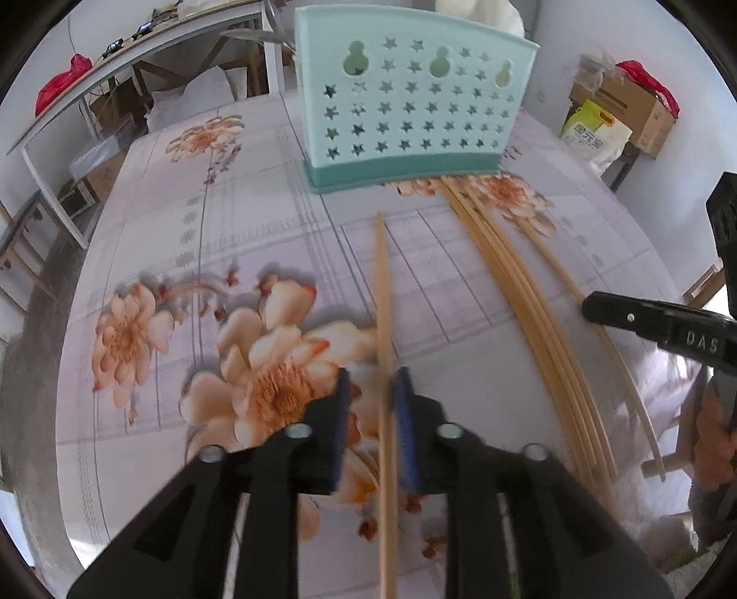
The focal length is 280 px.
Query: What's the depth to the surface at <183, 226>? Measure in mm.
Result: 186
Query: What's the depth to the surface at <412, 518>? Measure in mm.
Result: 99
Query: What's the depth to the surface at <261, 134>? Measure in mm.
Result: 263
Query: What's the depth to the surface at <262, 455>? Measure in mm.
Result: 67
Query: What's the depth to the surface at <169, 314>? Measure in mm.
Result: 146
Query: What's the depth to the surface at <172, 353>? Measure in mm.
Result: 134
